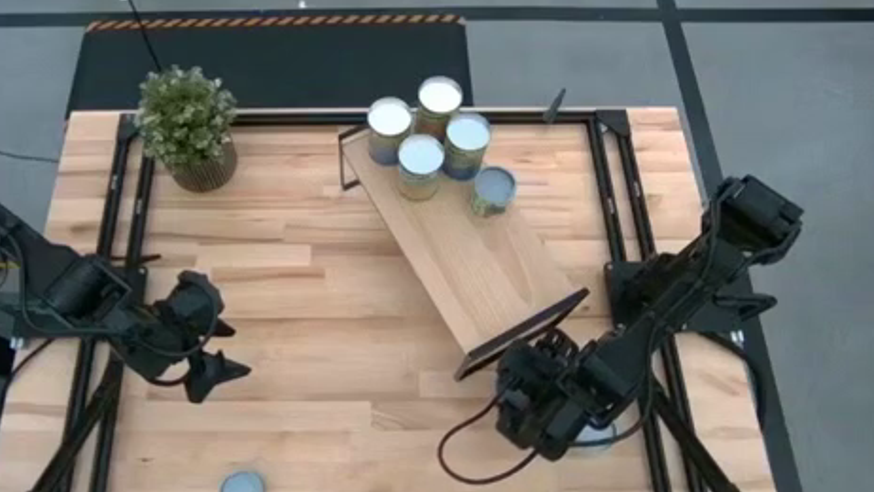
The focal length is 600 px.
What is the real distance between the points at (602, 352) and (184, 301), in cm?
51.4
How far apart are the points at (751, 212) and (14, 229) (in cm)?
82.9
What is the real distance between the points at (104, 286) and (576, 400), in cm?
58.1
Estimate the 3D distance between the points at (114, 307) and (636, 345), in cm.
60.0
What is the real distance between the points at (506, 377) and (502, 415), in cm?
6.3
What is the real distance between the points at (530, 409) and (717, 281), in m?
0.328
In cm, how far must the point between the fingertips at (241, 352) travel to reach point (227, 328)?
4.2
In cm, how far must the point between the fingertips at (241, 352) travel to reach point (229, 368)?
7.3
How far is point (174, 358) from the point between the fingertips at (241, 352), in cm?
10.5
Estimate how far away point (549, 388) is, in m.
0.818
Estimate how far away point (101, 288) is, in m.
0.687
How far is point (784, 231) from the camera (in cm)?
65.5
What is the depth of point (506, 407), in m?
0.851
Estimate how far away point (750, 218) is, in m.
0.670
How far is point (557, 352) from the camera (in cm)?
89.6
